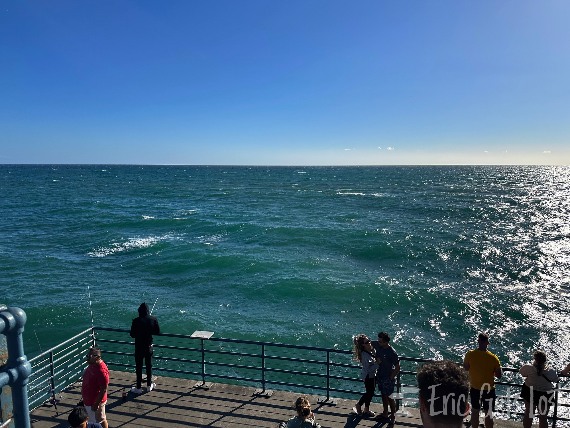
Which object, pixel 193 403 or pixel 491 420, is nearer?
pixel 491 420

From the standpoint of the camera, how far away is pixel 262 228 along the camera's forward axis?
37719mm

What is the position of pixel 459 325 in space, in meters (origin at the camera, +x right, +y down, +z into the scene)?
(8.79, 5.59, 16.67)

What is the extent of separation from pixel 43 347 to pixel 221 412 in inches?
507

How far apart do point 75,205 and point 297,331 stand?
175ft

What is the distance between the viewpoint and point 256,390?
698 centimetres

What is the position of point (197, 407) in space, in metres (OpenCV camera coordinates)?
(-1.68, 3.72, 6.39)

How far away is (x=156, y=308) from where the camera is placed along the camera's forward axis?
18.0 metres

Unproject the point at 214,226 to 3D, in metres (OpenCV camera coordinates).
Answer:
(-8.37, 1.43, 39.22)

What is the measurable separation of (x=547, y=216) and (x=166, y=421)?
2237 inches

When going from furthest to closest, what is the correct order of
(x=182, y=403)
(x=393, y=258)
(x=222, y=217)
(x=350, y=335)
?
(x=222, y=217) → (x=393, y=258) → (x=350, y=335) → (x=182, y=403)

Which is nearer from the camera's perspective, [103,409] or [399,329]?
[103,409]

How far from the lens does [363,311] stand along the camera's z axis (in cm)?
1805

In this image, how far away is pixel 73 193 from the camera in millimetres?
73562

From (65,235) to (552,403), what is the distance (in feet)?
131

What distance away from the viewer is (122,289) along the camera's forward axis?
20578 mm

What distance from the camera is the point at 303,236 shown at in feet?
113

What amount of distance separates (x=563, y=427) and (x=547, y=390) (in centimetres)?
640

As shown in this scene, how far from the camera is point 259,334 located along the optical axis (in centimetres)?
1560

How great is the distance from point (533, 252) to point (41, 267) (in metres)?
39.7

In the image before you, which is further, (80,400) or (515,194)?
(515,194)

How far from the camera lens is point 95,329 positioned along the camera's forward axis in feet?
23.1

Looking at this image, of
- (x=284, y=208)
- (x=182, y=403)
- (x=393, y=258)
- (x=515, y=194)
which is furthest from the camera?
(x=515, y=194)
